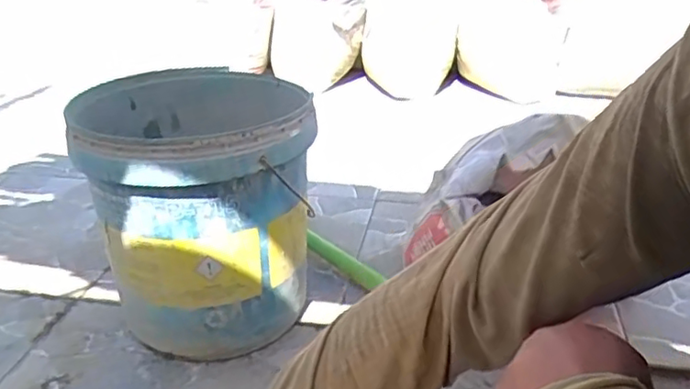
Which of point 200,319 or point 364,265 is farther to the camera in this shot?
point 364,265

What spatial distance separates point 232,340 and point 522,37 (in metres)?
1.33

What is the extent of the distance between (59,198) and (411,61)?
1.04 metres

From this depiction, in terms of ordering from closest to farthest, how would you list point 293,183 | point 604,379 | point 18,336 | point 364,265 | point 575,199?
point 604,379 < point 575,199 < point 293,183 < point 18,336 < point 364,265

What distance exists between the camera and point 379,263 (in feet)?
3.46

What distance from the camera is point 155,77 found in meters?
0.91

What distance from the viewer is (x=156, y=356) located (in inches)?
33.82

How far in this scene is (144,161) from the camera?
683 millimetres

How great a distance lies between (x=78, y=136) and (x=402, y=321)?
47.4cm

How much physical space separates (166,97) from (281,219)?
0.935ft

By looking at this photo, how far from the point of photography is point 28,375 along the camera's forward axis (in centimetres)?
82.8

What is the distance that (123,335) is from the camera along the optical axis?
0.89 metres

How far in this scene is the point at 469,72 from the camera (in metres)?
1.80

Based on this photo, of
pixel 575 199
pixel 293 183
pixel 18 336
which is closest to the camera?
pixel 575 199

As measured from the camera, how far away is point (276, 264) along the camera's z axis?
2.698ft

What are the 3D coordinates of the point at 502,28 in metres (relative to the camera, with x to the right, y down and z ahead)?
(0.449, -0.473, 1.791)

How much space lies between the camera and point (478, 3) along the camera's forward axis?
180.2 centimetres

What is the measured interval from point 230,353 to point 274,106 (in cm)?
36.1

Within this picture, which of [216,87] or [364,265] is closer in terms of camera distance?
[216,87]

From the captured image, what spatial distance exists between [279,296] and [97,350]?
267 millimetres

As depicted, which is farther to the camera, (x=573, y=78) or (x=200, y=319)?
(x=573, y=78)

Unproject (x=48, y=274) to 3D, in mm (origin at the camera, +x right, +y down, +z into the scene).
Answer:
(-497, 134, 1049)

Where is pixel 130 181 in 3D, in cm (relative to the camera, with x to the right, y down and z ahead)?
(-24.0, -1.5, 70.3)
